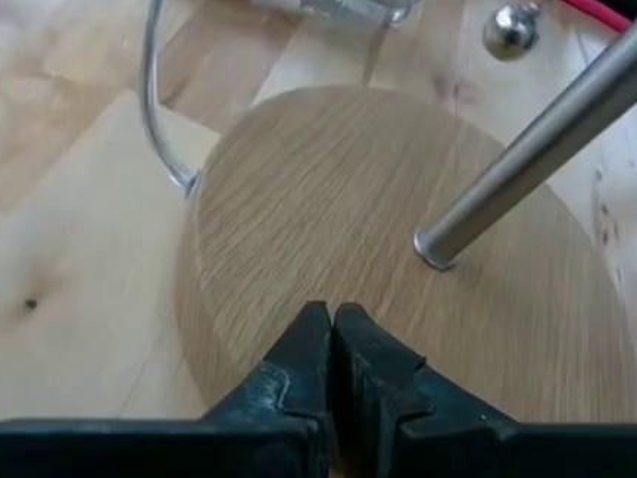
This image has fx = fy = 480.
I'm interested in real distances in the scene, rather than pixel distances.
distance the point at (x=615, y=15) to the point at (x=205, y=256) ... 434 millimetres
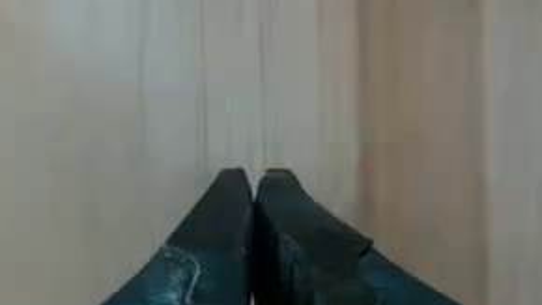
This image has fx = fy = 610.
distance the point at (x=473, y=296) to the point at (x=12, y=223) ... 100 millimetres
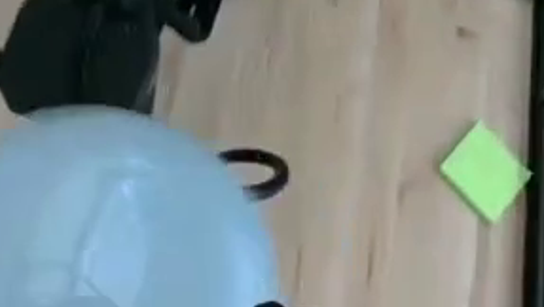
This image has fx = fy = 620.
distance the point at (x=241, y=177) to the point at (x=383, y=46) ... 207 millimetres
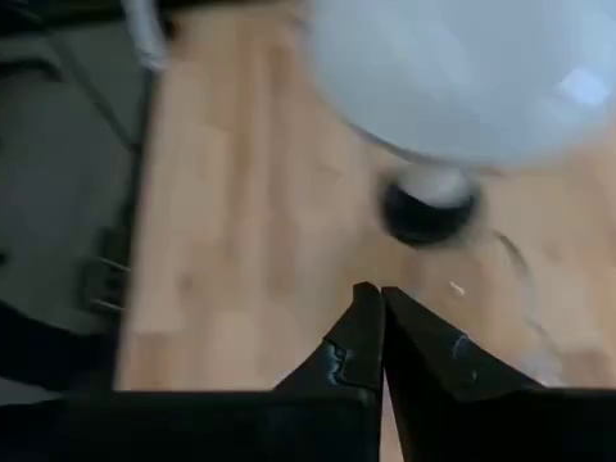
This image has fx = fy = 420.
distance the point at (x=39, y=53) to the point at (x=37, y=366) ... 1288 millimetres
